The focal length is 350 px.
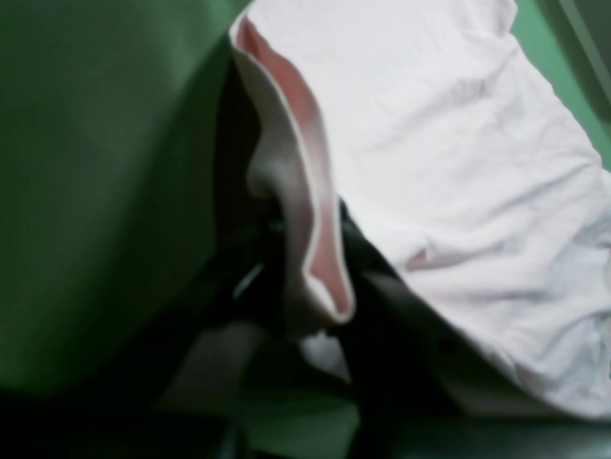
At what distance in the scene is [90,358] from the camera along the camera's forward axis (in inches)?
6.79

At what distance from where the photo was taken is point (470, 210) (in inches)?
14.07

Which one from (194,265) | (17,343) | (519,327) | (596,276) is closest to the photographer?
(17,343)

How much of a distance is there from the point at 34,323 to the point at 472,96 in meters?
0.42

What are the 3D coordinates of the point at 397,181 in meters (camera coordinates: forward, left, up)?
(0.303, -0.080, 0.042)

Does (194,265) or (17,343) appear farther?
(194,265)

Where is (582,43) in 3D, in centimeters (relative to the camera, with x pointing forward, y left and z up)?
(61.0, -48.7, 32.7)

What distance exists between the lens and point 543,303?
0.43 meters

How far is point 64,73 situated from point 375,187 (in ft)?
0.72

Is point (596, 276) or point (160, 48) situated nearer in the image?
point (160, 48)

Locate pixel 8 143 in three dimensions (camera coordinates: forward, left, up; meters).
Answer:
(0.163, 0.143, 0.041)

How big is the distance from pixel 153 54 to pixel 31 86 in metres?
0.07

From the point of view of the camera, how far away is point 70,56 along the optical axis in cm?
18.0

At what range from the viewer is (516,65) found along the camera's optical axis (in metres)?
0.44

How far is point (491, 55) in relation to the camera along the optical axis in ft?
1.32

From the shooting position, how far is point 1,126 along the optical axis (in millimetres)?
162

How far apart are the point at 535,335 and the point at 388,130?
1.025 feet

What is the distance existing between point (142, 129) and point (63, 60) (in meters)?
0.05

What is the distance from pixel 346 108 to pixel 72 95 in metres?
0.19

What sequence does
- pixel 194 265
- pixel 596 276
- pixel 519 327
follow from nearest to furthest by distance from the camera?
1. pixel 194 265
2. pixel 519 327
3. pixel 596 276

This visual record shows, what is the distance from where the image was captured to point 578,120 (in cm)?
55.7

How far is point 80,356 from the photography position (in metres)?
0.17

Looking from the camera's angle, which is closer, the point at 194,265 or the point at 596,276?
the point at 194,265
